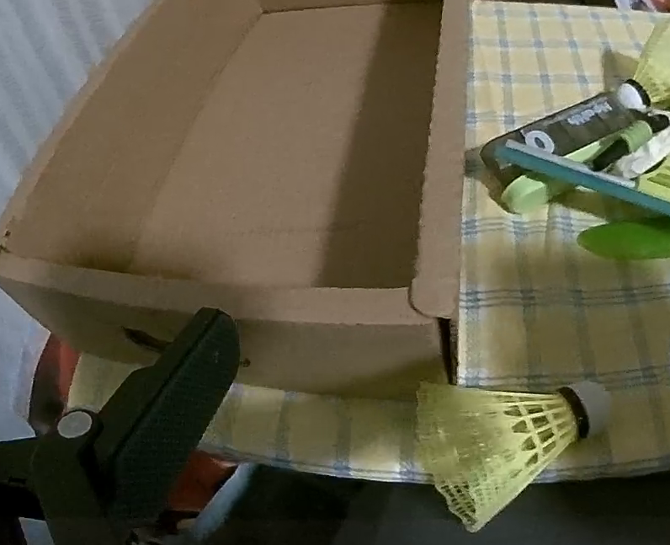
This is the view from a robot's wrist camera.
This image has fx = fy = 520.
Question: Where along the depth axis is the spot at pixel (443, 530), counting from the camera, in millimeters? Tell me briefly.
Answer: The depth is 206 millimetres.

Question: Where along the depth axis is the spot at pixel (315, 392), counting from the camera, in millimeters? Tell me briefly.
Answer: The depth is 247 millimetres.

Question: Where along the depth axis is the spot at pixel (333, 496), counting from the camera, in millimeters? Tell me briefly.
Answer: The depth is 228 millimetres.

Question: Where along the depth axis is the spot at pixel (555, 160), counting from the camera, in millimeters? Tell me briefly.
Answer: The depth is 258 millimetres.

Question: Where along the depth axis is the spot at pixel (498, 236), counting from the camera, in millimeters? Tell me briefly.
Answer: The depth is 275 millimetres.

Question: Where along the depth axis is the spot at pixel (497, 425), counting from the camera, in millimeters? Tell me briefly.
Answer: The depth is 183 millimetres.

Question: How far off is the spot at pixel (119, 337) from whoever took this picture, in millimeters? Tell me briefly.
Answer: 240 millimetres or so.

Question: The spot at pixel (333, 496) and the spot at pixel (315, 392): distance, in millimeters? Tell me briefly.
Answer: I get 51 millimetres.

